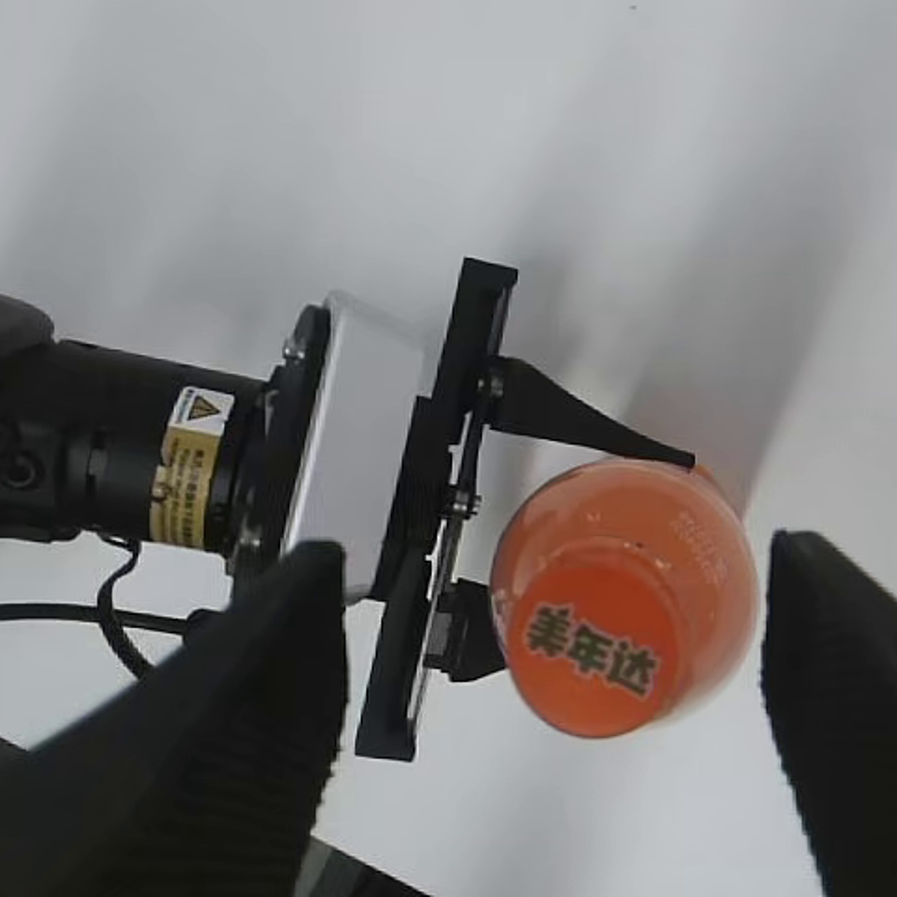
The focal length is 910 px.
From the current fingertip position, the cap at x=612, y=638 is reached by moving 0.3 inches right, 0.8 inches down and 0.7 inches forward.
